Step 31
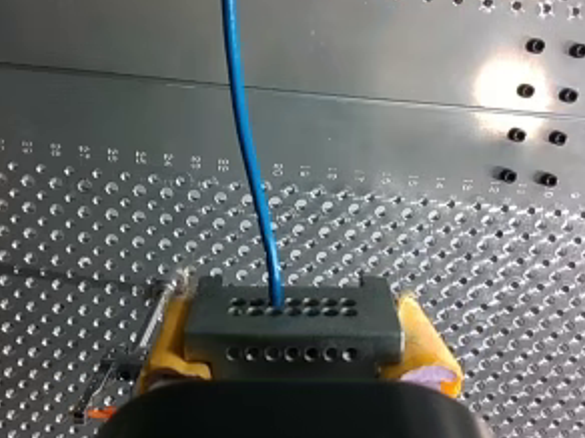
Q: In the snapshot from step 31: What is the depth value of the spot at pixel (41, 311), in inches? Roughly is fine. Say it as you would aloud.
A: Eighteen inches
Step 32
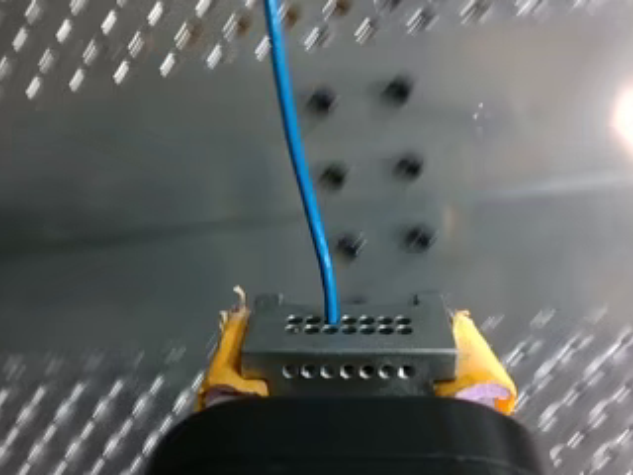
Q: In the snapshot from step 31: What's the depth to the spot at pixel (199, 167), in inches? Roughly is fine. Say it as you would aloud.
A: Seventeen inches
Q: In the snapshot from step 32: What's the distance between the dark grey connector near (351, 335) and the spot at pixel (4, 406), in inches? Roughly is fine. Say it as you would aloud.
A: Ten inches
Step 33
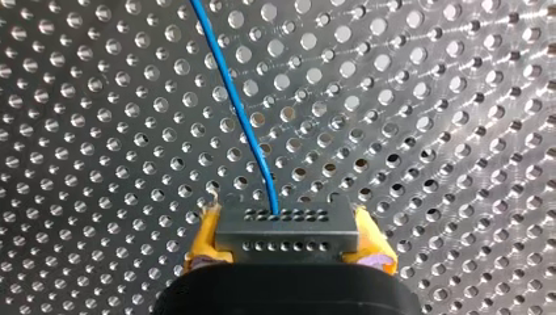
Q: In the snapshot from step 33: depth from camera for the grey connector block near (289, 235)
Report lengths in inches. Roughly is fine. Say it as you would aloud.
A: Four inches
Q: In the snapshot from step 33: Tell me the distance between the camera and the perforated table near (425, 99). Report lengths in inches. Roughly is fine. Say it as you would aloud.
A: Nine inches
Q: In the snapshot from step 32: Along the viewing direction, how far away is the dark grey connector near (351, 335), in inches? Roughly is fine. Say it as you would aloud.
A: Five inches
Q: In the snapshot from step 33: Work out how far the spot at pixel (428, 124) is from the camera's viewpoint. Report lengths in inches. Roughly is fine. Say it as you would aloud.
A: Nine inches
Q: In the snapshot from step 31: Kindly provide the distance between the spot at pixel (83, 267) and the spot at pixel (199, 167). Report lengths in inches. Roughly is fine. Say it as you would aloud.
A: Five inches
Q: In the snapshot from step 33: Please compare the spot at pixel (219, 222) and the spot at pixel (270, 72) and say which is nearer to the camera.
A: The spot at pixel (219, 222)
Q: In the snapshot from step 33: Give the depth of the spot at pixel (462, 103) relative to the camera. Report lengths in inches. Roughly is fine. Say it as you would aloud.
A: Nine inches
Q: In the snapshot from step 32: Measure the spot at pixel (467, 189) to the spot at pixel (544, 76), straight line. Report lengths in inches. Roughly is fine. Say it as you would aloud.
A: Two inches
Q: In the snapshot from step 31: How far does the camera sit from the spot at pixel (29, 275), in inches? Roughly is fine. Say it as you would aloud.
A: Eighteen inches
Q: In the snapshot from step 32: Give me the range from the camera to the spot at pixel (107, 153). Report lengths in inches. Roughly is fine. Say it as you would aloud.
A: Ten inches
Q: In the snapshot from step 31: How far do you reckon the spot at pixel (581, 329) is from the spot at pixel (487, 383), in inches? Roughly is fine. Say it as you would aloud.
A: Three inches
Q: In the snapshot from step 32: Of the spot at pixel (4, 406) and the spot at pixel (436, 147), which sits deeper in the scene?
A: The spot at pixel (4, 406)
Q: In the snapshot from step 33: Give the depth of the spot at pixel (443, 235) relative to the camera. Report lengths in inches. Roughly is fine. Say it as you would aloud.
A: Ten inches
